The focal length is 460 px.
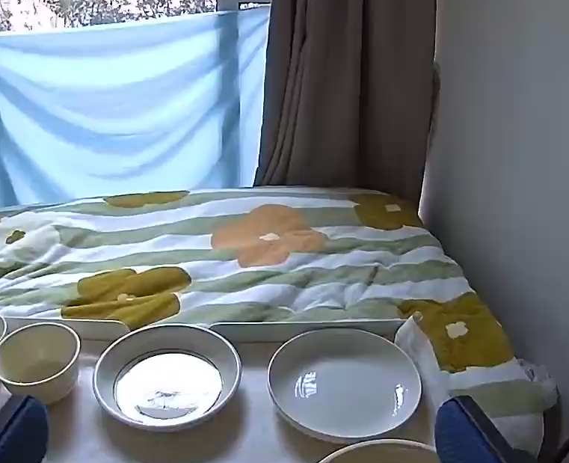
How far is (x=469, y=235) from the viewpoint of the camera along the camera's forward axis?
4.098 feet

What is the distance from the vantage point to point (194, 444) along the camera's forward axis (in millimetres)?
439

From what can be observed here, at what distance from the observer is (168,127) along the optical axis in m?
1.59

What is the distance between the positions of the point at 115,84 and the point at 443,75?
1098mm

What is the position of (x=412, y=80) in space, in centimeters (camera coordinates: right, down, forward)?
(41.9, -49.2, 140.2)

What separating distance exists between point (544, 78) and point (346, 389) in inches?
31.73

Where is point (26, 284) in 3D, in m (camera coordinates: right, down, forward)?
(-0.617, 0.120, 0.978)

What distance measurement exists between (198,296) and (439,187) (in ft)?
2.88

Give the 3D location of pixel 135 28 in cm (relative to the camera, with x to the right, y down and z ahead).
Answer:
(-49.4, -71.1, 142.4)

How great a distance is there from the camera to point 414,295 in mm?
1008

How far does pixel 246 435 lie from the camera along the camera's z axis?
1.498 ft

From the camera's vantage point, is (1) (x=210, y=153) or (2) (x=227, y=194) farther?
(1) (x=210, y=153)

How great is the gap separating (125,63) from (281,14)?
1.864ft

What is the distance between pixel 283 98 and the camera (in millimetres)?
1450

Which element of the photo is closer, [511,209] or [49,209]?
[511,209]

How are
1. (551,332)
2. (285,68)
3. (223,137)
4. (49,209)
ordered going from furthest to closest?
(223,137) > (285,68) > (49,209) > (551,332)

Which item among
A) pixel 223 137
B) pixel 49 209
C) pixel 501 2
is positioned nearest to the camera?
pixel 501 2

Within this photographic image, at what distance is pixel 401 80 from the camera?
141.3 centimetres

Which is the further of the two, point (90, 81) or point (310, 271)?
point (90, 81)

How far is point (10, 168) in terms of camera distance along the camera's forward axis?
1531mm

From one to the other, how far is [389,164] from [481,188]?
16.56 inches

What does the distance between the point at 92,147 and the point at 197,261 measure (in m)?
0.78

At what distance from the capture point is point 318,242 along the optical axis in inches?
46.56
